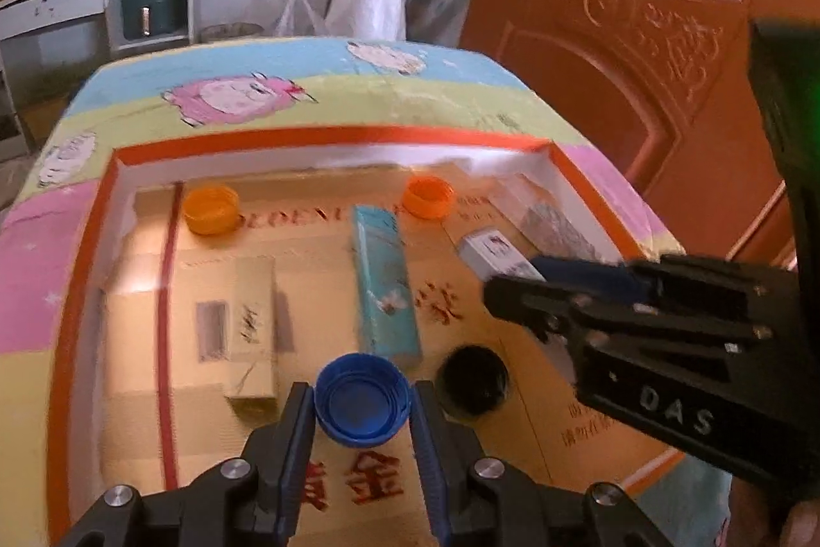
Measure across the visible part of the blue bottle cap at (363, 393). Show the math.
Physical span ≈ 3.1 cm
Edge pixels: (363, 353), (363, 449)
Span in the image = 449 − 353 = 96 px
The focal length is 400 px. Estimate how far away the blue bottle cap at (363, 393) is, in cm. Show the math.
Depth = focal length × physical span / span in the image = 400 × 3.1 / 96 = 12.9 cm
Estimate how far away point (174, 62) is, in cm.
34.7
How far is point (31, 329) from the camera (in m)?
0.14
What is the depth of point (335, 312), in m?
0.17
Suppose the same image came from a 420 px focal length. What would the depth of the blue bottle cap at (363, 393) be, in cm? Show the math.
Depth = focal length × physical span / span in the image = 420 × 3.1 / 96 = 13.6 cm
